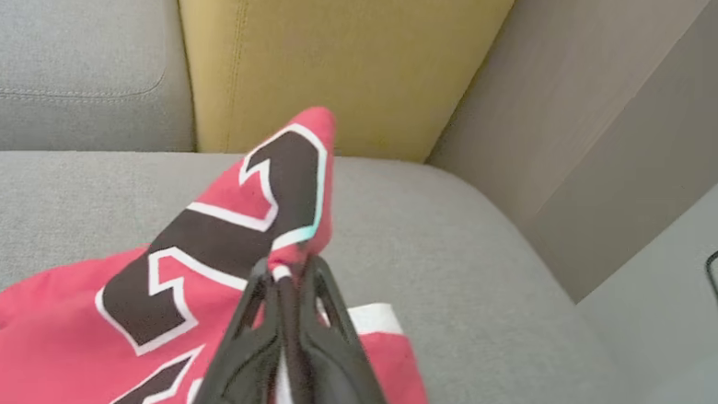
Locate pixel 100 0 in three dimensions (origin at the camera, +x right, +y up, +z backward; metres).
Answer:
(-0.336, 0.266, -0.548)

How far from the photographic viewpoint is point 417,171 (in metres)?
0.48

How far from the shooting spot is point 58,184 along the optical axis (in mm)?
299

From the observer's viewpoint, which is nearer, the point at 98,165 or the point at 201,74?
the point at 98,165

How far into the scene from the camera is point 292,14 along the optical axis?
1.283ft

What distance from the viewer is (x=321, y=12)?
39.7cm

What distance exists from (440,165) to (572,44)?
0.642ft

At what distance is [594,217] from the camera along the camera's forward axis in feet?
1.57

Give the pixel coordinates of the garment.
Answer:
(62,396)

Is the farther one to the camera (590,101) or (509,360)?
(590,101)

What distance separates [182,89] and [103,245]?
0.29m

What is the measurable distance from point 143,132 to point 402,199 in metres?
0.29

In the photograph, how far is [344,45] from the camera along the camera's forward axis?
42.5 cm

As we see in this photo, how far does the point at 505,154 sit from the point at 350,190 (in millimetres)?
181

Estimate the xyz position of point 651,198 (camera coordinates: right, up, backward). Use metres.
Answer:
(0.275, 0.004, -0.481)

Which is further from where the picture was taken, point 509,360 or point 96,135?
point 96,135

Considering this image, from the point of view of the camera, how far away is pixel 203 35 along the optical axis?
0.43 meters

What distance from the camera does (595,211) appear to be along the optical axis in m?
0.47
